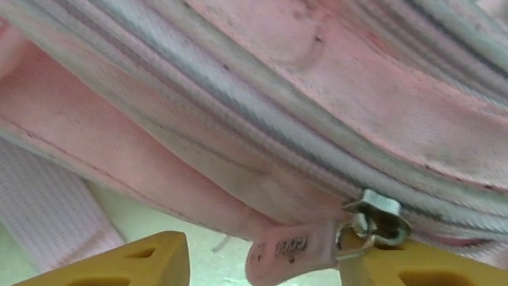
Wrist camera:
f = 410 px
tool-frame planar end effector move to the metal slider near (x=375, y=220) ... right 2.2 cm and up 1.6 cm
the pale webbing strap near (x=40, y=198) lateral displacement from the gripper axis ... left 7.2 cm
